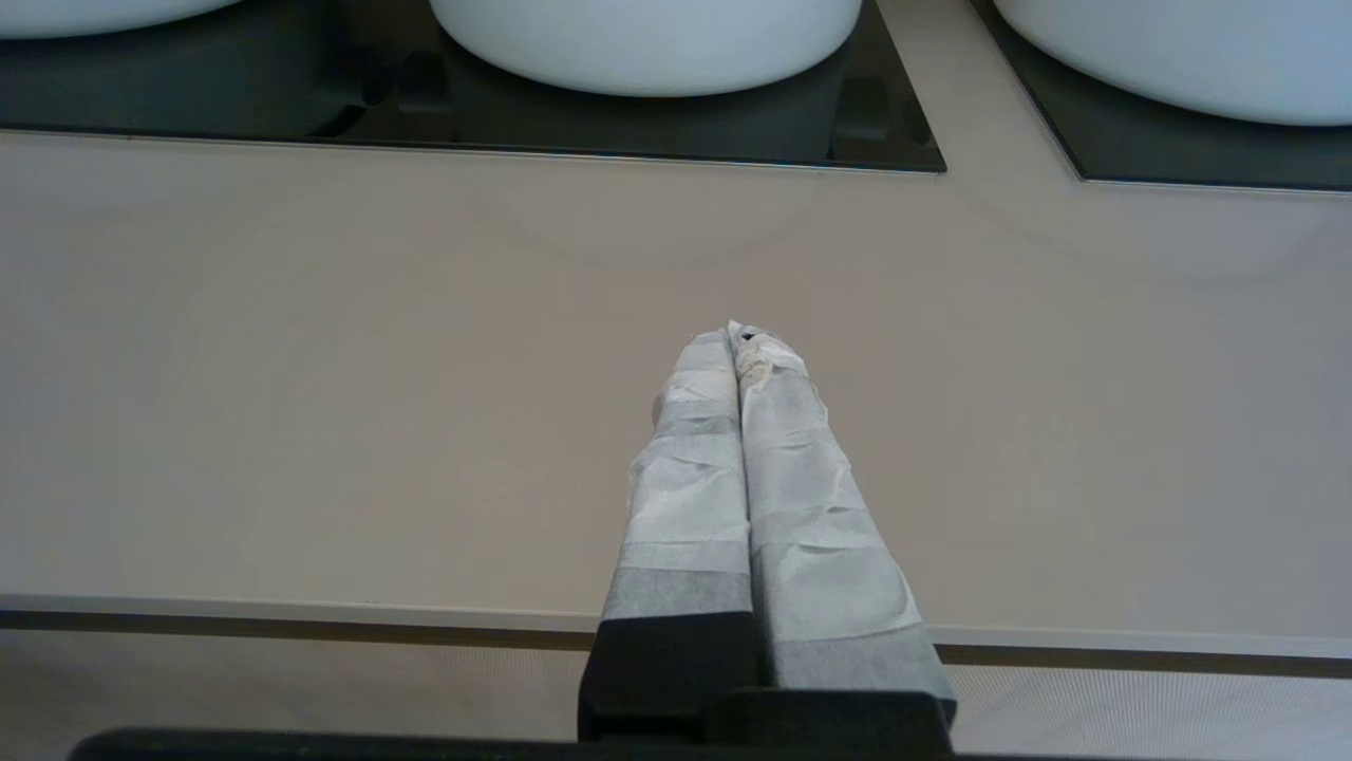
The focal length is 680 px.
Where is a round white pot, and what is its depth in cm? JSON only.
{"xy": [659, 49], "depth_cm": 37.8}
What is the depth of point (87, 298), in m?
0.272
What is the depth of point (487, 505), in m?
0.221
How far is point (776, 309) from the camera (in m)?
0.283
